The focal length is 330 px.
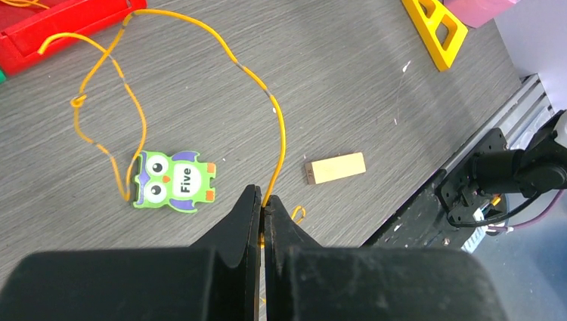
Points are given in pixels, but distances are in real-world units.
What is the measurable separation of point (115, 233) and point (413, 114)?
40.4 cm

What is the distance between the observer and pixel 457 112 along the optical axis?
0.524 m

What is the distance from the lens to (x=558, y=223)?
2.088ft

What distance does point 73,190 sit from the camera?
0.836ft

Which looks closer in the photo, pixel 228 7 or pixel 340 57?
pixel 228 7

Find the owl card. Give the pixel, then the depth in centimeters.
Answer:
(174, 183), 27.7 centimeters

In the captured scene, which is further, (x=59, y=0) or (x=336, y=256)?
(x=59, y=0)

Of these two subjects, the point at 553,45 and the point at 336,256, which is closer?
the point at 336,256

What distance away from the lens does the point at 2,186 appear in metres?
0.232

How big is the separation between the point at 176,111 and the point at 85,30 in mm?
97

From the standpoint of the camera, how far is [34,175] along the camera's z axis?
0.243 m

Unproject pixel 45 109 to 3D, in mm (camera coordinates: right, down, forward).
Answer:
(-191, -41, 251)

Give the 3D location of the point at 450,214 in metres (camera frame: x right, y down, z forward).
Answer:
(0.234, 0.075, 0.467)

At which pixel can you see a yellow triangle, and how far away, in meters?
[432,16], 0.495 meters

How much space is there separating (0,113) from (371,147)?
1.237ft

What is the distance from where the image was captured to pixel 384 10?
46.7 centimetres

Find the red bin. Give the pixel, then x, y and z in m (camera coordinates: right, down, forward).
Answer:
(62,20), at (-0.162, -0.102, 0.229)

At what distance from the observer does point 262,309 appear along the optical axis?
92 mm

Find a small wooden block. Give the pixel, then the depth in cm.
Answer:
(335,168), 37.2 cm

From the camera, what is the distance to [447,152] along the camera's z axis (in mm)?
497

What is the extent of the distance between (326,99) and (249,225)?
1.047 ft
